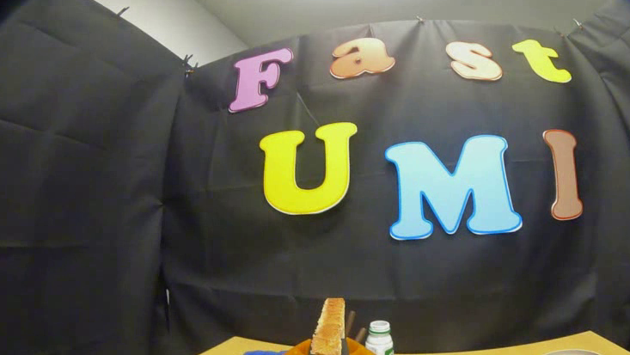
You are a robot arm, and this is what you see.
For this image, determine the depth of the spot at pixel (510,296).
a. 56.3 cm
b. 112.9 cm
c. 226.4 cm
a. 56.3 cm
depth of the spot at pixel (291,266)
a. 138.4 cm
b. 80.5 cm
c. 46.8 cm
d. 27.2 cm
b. 80.5 cm
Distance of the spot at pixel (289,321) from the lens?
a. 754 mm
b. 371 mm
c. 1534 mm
a. 754 mm
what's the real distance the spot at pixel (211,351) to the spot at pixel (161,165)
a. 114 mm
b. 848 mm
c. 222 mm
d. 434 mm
b. 848 mm
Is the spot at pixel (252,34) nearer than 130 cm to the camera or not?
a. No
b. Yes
a. No
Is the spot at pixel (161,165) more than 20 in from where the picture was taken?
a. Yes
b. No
a. Yes
